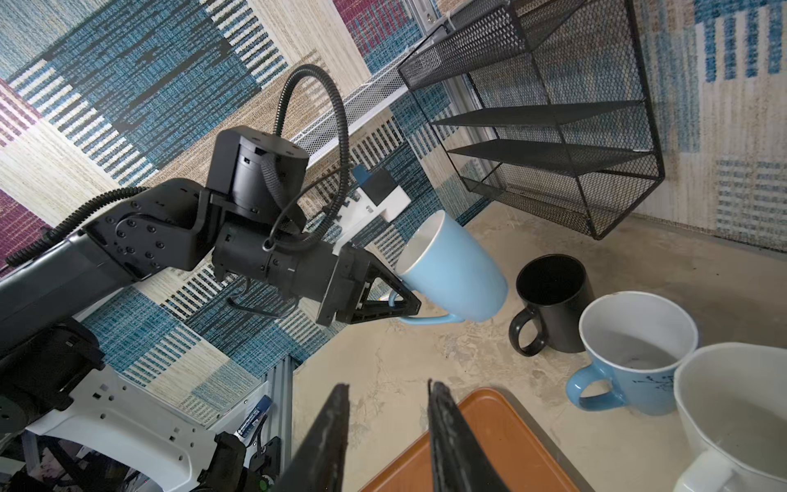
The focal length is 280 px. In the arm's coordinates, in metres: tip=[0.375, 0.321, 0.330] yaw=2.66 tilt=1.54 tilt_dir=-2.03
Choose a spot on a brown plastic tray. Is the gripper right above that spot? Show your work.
Brown plastic tray: at (528, 468)
Going straight down, the gripper lands: below the image
Gap right in the image: about -0.002 m
Gap up in the image: about 0.094 m
Image right, in the arm's axes = (cos(yaw), sin(yaw)) = (cos(2.66), sin(2.66)) = (-0.886, 0.463)
Image up, in the arm's axes = (-sin(yaw), cos(yaw)) = (-0.463, -0.886)
Move = gap right * image right + gap up * image up = -0.002 * (-0.886, 0.463) + 0.094 * (-0.463, -0.886) = (-0.042, -0.084) m
Target = tip + move = (0.375, 0.321) + (-0.042, -0.084) = (0.333, 0.237) m
Distance to move = sqrt((-0.042)^2 + (-0.084)^2) = 0.094 m
Lined up (within 0.02 m)? 0.094 >= 0.02, so no
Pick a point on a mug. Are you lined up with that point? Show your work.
Mug: at (638, 332)
Going straight down, the gripper lands: below the image
Gap right in the image: about 0.161 m
Gap up in the image: about 0.152 m
Image right, in the arm's axes = (cos(yaw), sin(yaw)) = (cos(2.66), sin(2.66)) = (-0.886, 0.463)
Image up, in the arm's axes = (-sin(yaw), cos(yaw)) = (-0.463, -0.886)
Move = gap right * image right + gap up * image up = 0.161 * (-0.886, 0.463) + 0.152 * (-0.463, -0.886) = (-0.213, -0.060) m
Target = tip + move = (0.375, 0.321) + (-0.213, -0.060) = (0.162, 0.261) m
Distance to move = sqrt((-0.213)^2 + (-0.060)^2) = 0.221 m
Lined up (within 0.02 m)? 0.221 >= 0.02, so no
